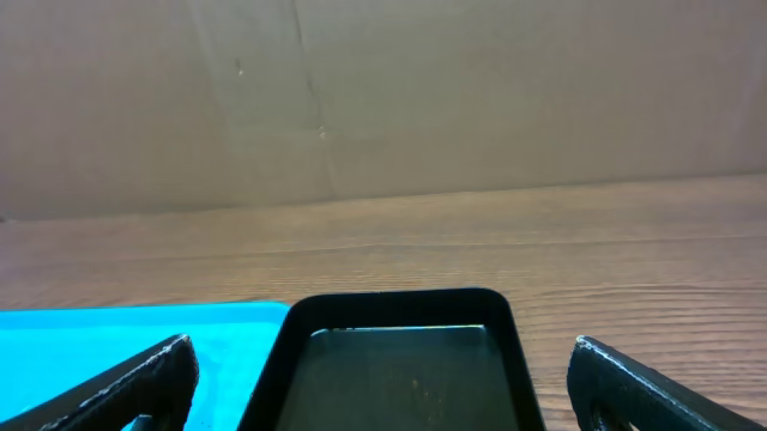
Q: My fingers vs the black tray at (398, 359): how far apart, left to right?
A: Roughly 1.4 cm to the right.
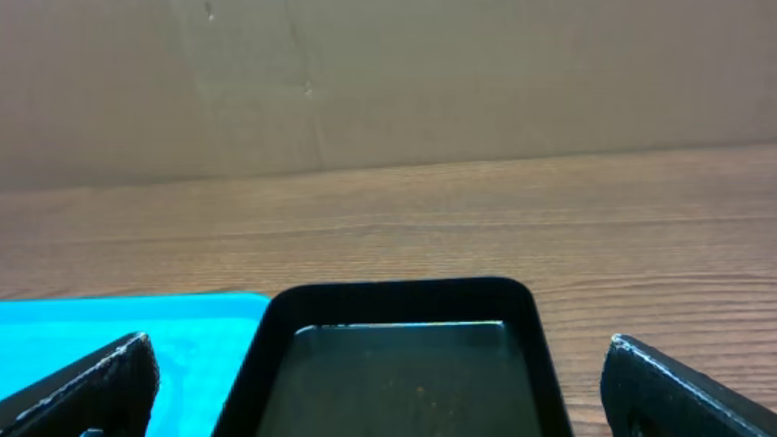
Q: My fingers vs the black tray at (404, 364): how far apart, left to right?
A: Roughly 1.8 cm to the right.
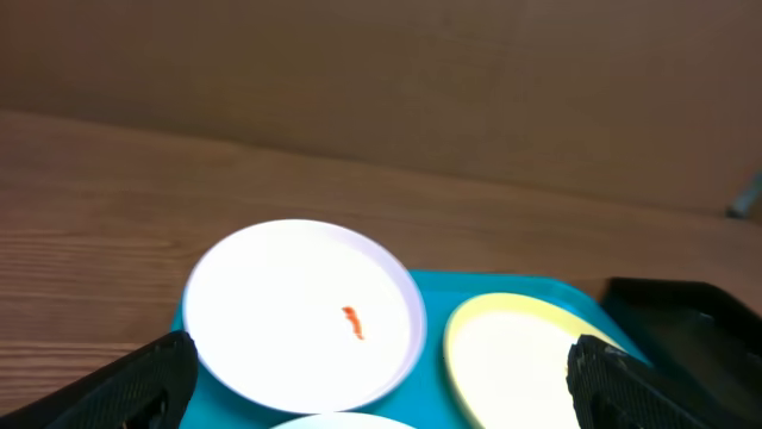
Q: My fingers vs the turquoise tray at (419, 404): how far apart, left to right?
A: Roughly 2.7 cm to the right.
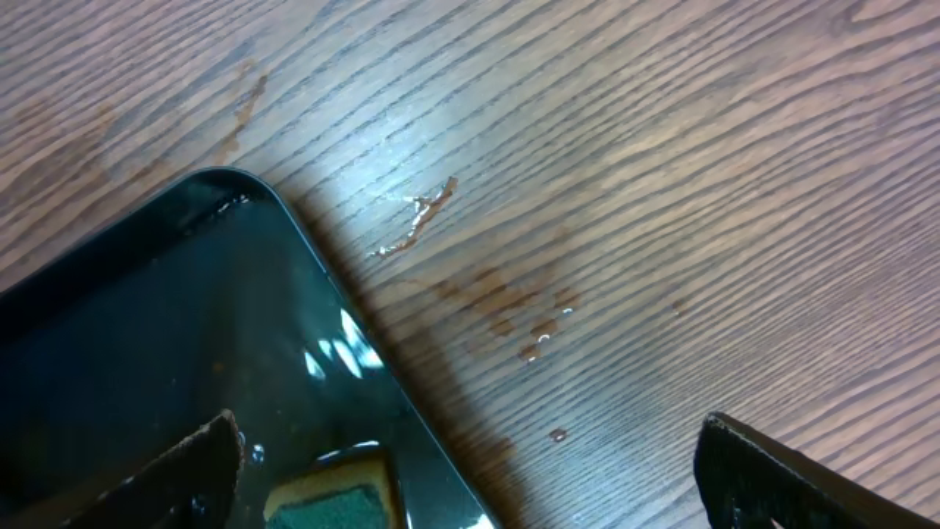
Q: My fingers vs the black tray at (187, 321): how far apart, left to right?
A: Roughly 12.5 cm to the left.
